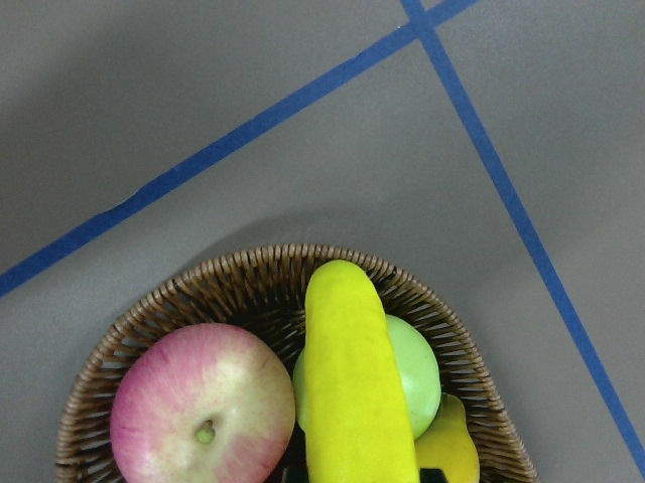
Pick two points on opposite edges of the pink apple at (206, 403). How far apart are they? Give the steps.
Real size ≈ 7.9 cm
Endpoints: (113, 403), (293, 403)
Apparent size = 293 - 113 = 180 px
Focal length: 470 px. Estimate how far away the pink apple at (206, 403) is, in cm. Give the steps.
Depth = focal length · real size / apparent size = 470 · 7.9 / 180 = 20.6 cm
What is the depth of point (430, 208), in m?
0.281
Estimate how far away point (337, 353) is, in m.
0.174
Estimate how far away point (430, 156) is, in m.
0.276
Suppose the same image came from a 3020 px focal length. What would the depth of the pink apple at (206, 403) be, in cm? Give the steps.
Depth = focal length · real size / apparent size = 3020 · 7.9 / 180 = 132.5 cm
